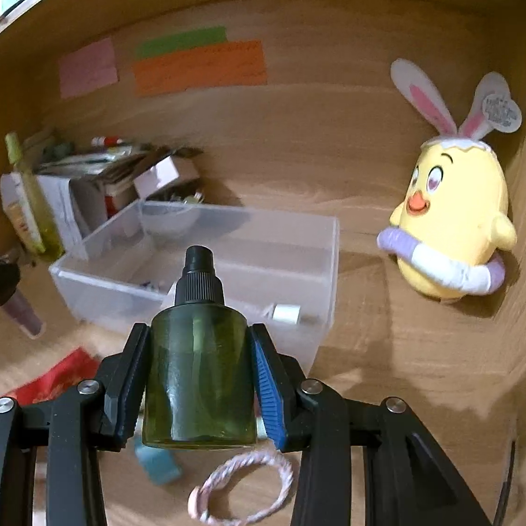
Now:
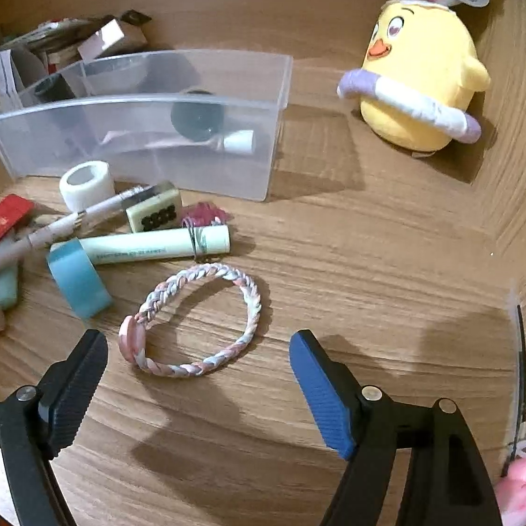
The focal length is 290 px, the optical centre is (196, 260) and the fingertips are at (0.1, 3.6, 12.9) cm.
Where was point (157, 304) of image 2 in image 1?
[216, 481]
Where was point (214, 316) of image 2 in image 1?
[256, 486]
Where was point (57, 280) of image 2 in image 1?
[140, 459]
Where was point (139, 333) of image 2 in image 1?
[204, 499]
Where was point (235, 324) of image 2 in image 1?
[272, 491]
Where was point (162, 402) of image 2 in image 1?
out of view
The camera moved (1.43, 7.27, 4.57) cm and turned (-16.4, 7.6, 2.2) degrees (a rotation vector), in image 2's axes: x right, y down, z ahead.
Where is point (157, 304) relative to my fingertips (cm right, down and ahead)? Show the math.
In image 1: (216, 481)
Lens distortion: too large to triangulate
Depth by eye ~ 13.5 cm
Right of the camera = (x - centre x) * depth / focal length = (157 - 196) * 13.5 / 290 = -1.8 cm
Down from the camera = (y - centre y) * depth / focal length = (304 - 260) * 13.5 / 290 = 2.0 cm
From the fingertips = (right, down, depth) - fingertips = (-1.8, 2.0, 13.5) - (0.1, 3.6, 12.9) = (-1.9, -1.6, 0.6) cm
Would closing now pinch that exact spot? maybe
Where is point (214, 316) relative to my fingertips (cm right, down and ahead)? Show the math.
In image 1: (256, 486)
Lens distortion: too large to triangulate
Depth by eye ~ 14.0 cm
Right of the camera = (x - centre x) * depth / focal length = (214 - 196) * 14.0 / 290 = 0.9 cm
Down from the camera = (y - centre y) * depth / focal length = (316 - 260) * 14.0 / 290 = 2.7 cm
From the fingertips = (right, down, depth) - fingertips = (0.9, 2.7, 14.0) - (0.1, 3.6, 12.9) = (0.8, -0.9, 1.1) cm
Would closing now pinch that exact spot? maybe
